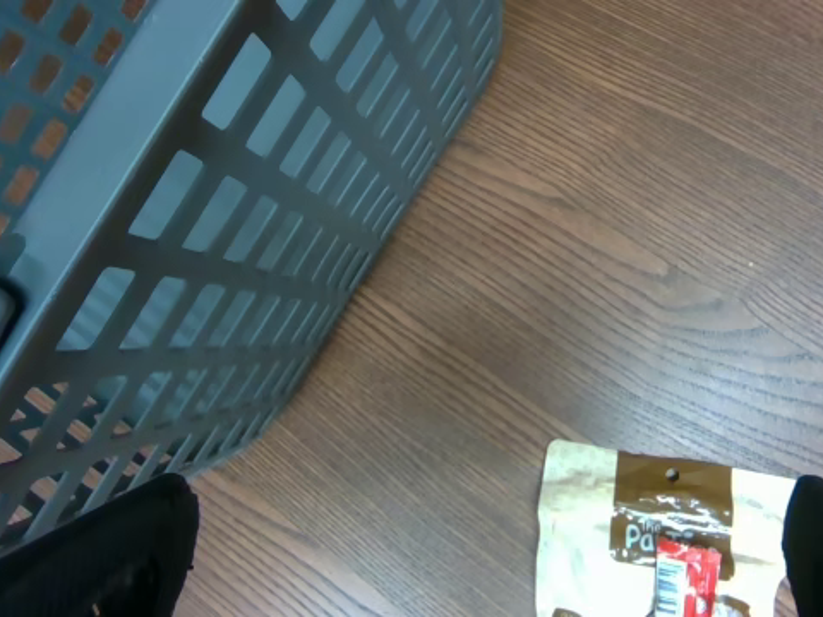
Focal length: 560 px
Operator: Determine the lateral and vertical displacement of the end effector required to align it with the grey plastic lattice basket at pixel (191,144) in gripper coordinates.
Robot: You'd move 7 centimetres left and 5 centimetres up.
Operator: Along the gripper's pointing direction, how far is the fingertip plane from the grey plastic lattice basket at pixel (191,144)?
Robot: Around 8 centimetres to go.
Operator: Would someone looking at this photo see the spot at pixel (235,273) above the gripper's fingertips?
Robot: Yes.
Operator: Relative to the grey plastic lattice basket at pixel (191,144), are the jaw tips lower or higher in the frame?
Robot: The jaw tips are lower in the frame.
